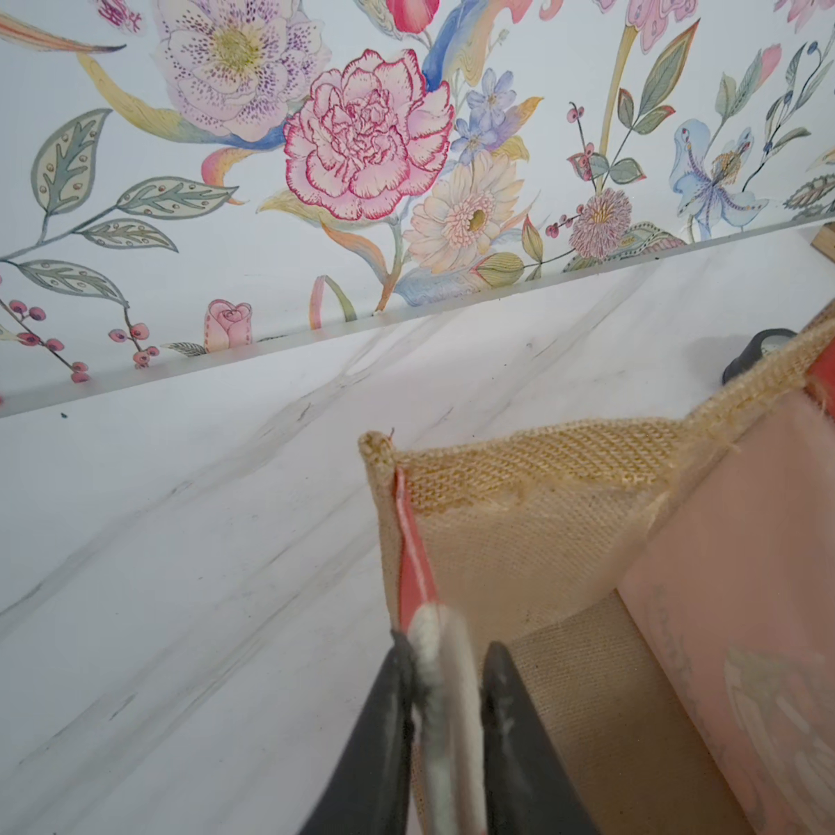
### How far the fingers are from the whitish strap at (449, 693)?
~1 centimetre

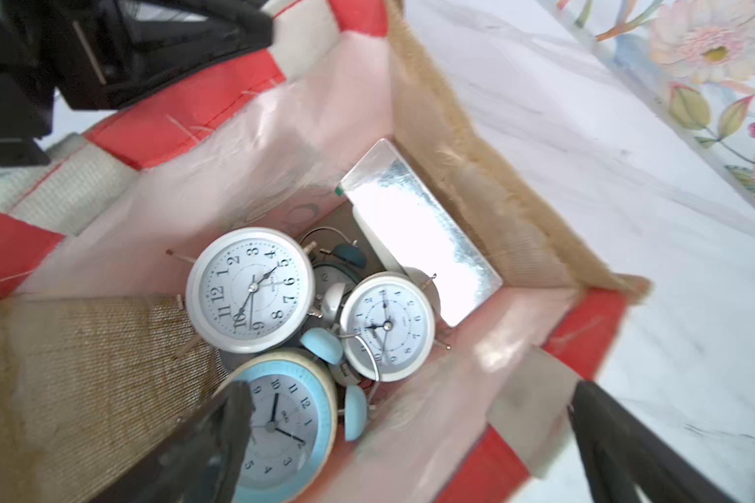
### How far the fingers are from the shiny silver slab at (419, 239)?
~20 centimetres

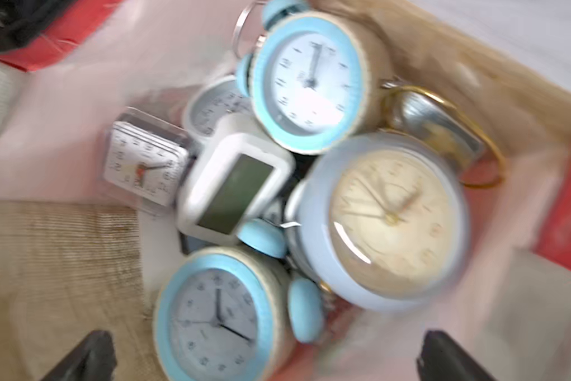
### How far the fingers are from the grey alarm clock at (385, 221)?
~11 centimetres

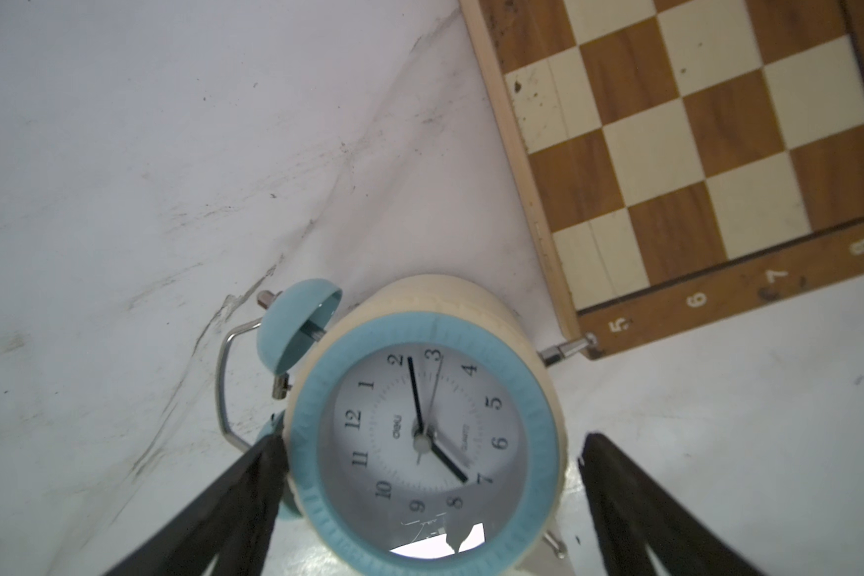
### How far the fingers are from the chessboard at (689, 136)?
~13 centimetres

